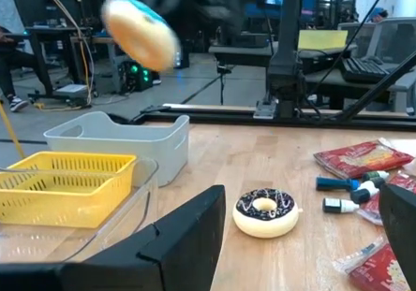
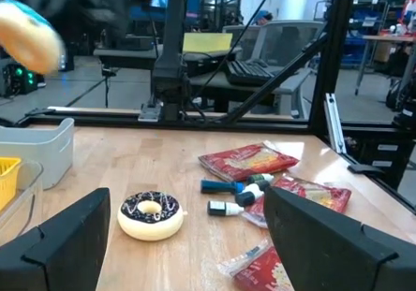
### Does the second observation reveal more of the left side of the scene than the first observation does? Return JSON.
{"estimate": "no"}

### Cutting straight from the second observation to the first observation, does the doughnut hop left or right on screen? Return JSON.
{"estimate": "right"}

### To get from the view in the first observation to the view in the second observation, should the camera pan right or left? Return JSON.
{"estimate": "right"}

